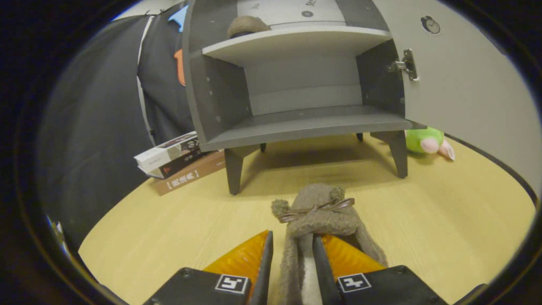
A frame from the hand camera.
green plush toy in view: yes
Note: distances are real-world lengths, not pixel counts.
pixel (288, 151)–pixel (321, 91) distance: 23.7 cm
